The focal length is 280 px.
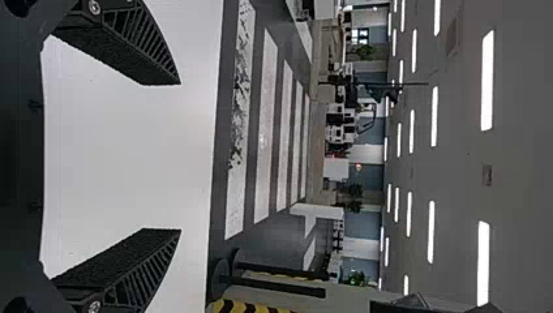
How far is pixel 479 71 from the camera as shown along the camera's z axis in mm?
3929

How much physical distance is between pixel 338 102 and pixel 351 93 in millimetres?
815

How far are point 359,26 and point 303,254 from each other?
11.313m

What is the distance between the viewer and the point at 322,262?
10.980 metres

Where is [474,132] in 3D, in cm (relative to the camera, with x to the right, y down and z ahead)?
(274.3, -32.6, 399.2)

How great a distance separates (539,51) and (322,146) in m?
5.591

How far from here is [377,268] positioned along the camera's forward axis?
12.925 meters

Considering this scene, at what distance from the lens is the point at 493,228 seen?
330.5 centimetres

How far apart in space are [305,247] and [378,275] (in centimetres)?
804.8

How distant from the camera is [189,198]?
1.835 feet

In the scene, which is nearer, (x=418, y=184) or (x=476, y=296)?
(x=476, y=296)

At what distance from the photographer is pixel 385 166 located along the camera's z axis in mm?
13142

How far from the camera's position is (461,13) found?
4.714 meters

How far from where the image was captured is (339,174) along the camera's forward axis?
8.834m

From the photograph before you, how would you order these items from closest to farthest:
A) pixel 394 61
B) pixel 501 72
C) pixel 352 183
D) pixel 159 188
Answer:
pixel 159 188
pixel 501 72
pixel 394 61
pixel 352 183

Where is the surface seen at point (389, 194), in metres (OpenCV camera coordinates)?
(4.563, 1.673, 11.906)

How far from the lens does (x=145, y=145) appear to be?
17.22 inches

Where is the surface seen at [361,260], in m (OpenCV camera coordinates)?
(3.773, 4.893, 13.156)

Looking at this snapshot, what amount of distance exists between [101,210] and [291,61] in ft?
14.921

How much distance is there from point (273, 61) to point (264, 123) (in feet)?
2.822

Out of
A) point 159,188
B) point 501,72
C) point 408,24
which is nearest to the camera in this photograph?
point 159,188

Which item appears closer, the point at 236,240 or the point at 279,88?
the point at 236,240

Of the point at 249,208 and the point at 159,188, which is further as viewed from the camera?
the point at 249,208
